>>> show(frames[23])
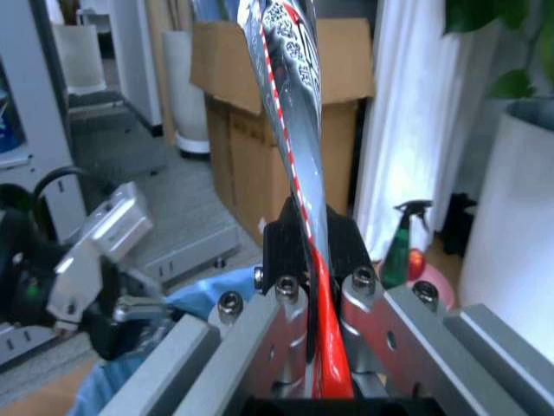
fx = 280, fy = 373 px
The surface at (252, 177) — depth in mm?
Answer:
~936 mm
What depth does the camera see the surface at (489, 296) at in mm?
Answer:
~678 mm
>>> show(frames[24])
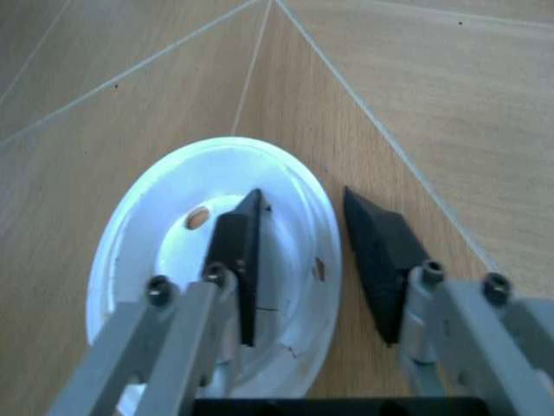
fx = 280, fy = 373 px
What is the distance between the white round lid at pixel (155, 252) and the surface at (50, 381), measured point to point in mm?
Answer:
~63 mm
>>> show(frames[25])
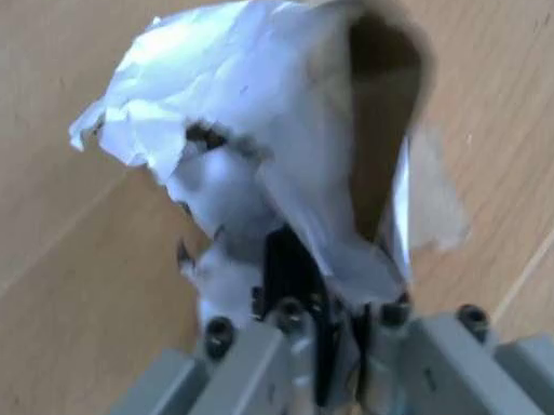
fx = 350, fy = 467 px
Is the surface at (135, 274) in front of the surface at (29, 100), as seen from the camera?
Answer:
yes
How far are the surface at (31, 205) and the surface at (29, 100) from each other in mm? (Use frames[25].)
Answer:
~45 mm
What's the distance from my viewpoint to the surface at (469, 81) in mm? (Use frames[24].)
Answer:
~170 mm
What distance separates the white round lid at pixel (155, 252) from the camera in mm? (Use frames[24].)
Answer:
~146 mm
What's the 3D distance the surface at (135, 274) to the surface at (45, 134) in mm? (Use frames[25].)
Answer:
~75 mm
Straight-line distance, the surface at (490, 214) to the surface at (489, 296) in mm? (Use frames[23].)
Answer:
~152 mm
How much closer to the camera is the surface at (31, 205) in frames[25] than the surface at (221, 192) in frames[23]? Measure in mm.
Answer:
1039 mm
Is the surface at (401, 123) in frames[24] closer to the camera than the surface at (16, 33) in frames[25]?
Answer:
yes
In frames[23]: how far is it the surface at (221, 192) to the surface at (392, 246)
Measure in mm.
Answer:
~707 mm
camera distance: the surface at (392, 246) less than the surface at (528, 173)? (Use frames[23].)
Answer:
no
